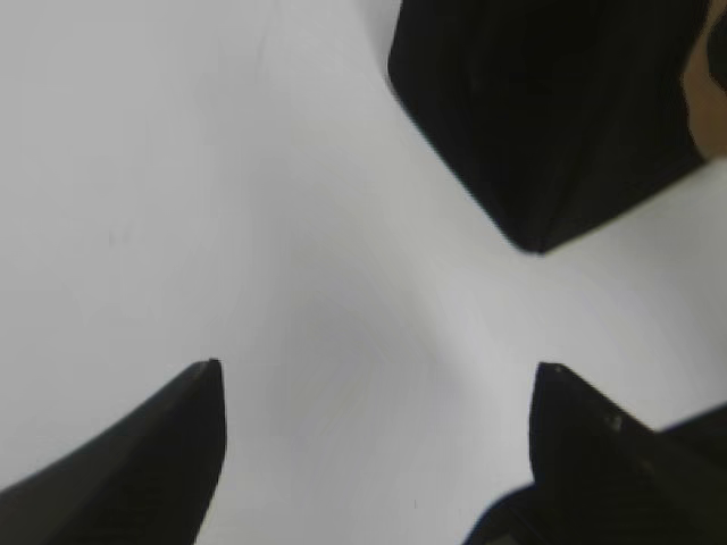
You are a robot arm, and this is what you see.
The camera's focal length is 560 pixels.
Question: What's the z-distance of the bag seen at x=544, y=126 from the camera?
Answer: Close to 34.9 cm.

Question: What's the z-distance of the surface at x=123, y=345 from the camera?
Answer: Close to 35.0 cm.

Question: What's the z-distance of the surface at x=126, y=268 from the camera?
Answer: Close to 36.3 cm.

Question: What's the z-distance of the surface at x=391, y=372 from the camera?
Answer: Close to 33.1 cm.

